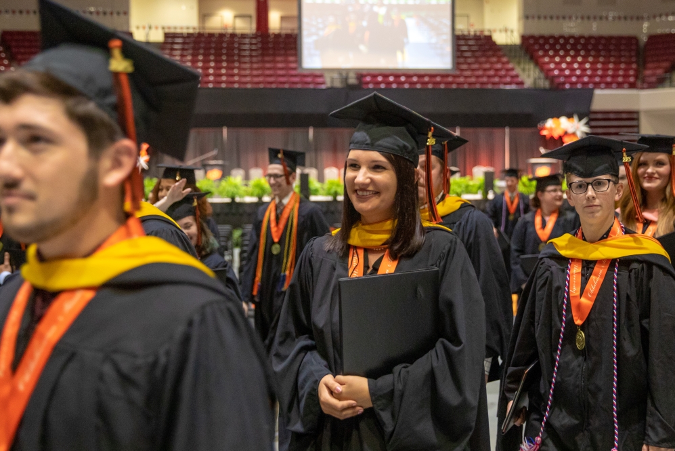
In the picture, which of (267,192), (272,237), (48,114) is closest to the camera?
(48,114)

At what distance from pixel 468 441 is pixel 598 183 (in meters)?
1.08

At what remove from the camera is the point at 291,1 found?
78.3ft

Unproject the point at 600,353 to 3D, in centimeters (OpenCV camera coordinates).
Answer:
(95, 46, 257)

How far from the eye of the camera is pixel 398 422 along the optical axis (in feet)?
6.97

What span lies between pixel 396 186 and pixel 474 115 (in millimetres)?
16534

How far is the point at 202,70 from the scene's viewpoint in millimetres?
18983

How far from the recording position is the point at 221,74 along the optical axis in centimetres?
1937

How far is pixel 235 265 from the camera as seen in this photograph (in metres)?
12.1

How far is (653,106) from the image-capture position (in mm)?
18363

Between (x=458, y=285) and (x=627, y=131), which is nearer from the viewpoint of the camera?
(x=458, y=285)

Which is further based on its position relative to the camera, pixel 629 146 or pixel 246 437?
pixel 629 146

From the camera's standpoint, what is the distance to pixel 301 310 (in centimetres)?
242

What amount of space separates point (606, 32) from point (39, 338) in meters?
23.0

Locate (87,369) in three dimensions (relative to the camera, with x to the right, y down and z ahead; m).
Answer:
(-0.38, 0.22, 1.14)

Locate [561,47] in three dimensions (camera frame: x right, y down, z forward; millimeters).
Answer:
(6574, -5201, 20623)

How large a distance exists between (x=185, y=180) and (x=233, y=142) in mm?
14670

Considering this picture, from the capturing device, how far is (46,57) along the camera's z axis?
3.83ft

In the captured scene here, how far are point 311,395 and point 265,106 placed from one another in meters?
15.8

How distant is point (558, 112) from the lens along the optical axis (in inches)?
717

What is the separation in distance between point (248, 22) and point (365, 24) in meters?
10.3

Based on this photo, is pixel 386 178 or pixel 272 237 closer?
pixel 386 178

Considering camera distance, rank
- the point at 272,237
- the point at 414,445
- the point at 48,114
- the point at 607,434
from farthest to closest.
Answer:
the point at 272,237, the point at 607,434, the point at 414,445, the point at 48,114
